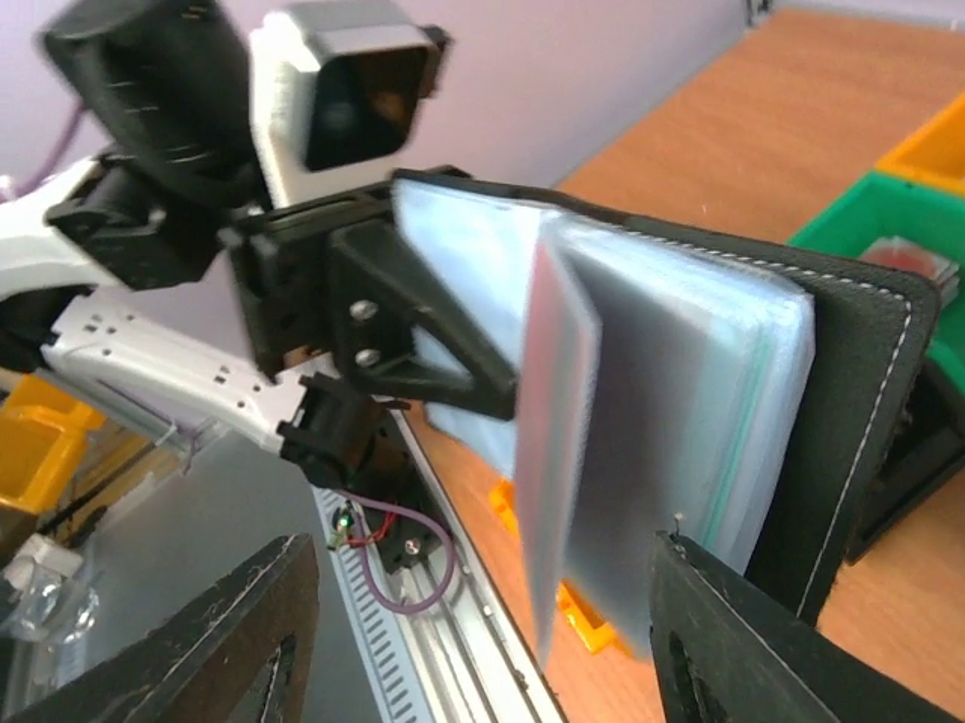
Q: How far apart sideways are the gripper tips and the card holder at (876,312), and in what direction?
A: It's 0.063 meters right.
Q: From the camera's perspective on the wrist, up or down to point at the card holder at (876,312)?
A: The gripper should go up.
